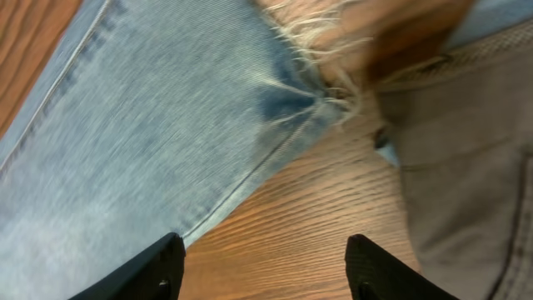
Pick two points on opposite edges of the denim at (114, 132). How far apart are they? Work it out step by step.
Physical size ≈ 15.6 cm
Edge pixels: (52, 58), (201, 235)
Size in pixels = √((201 − 52)² + (235 − 58)²) = 231 px
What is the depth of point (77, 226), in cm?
25.7
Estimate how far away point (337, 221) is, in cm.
16.7
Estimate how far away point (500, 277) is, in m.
0.12
